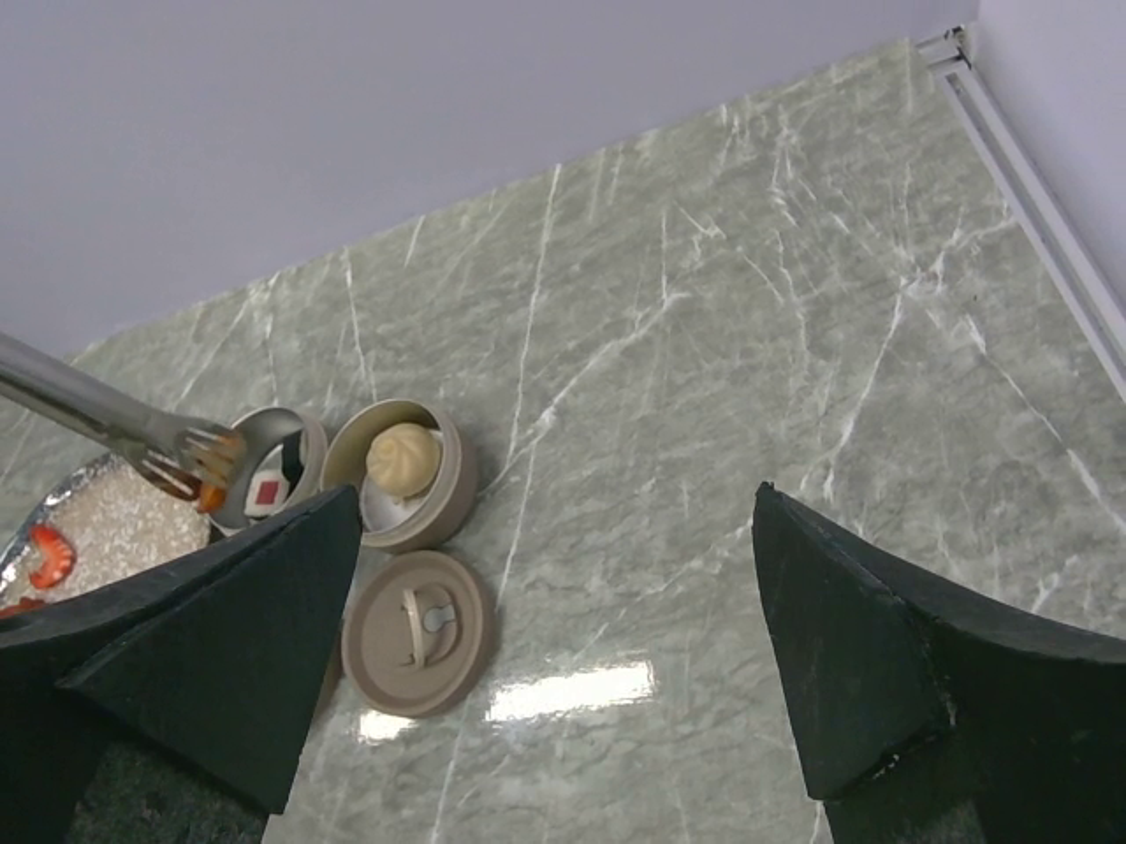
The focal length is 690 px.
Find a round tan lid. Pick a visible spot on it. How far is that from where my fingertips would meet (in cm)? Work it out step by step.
Where the fingertips would meet: pixel (552, 504), depth ≈ 14.9 cm
Round tan lid: pixel (419, 625), depth ≈ 46.6 cm
Forward = object depth − fingertip depth = 46.6 − 14.9 = 31.7 cm
Right of the fingertips ≈ -10.1 cm
Down from the fingertips ≈ 12.1 cm
Straight-line distance = √(forward² + right² + down²) = √(31.7² + (-10.1)² + 12.1²) = 35.4 cm
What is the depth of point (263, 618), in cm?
10.5
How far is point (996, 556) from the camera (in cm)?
40.2
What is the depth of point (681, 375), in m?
0.523
